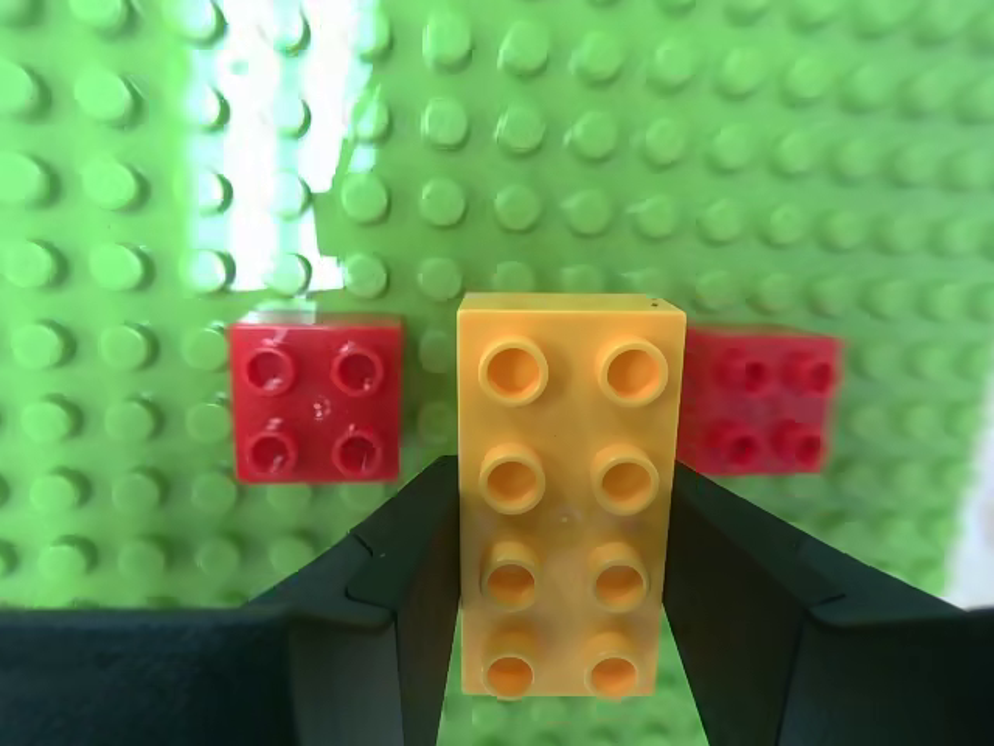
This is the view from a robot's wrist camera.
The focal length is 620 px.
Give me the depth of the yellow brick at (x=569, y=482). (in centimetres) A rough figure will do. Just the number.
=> 9
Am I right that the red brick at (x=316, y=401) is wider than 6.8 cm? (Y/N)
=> N
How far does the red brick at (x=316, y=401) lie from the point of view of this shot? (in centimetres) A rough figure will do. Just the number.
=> 12
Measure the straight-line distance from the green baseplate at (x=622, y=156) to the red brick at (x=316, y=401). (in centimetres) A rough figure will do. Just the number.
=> 9
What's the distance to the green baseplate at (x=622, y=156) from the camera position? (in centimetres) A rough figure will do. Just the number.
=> 14
